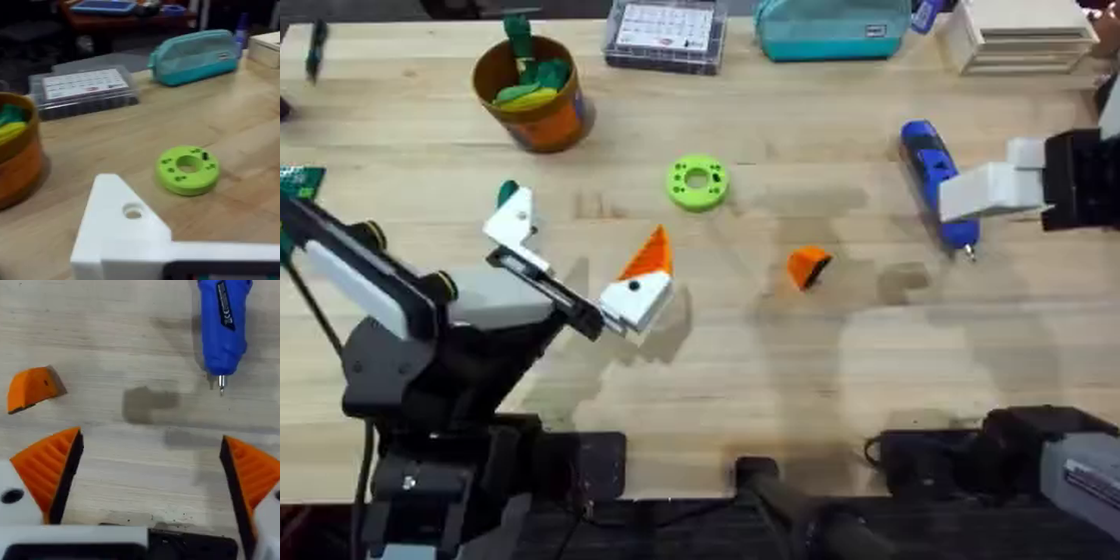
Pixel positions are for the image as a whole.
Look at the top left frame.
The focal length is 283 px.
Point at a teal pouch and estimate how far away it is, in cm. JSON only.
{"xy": [194, 57], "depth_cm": 64.9}
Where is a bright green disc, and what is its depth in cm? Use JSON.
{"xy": [187, 169], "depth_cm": 42.2}
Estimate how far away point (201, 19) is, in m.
2.905
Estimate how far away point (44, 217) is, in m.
0.344
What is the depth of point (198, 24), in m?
2.952
